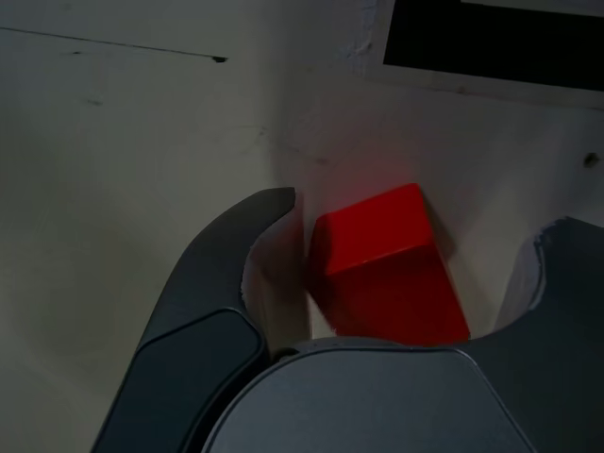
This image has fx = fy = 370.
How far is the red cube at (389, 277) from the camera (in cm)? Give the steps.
Actual size ≈ 4.1 cm
Opposite edges: (317, 303), (441, 260)
Size in the image = √((441 − 317)² + (303 − 260)²) = 131 px
Depth = focal length × actual size / size in the image = 370 × 4.1 / 131 = 11.6 cm
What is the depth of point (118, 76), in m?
0.13
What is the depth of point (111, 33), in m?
0.12
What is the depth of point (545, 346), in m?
0.06
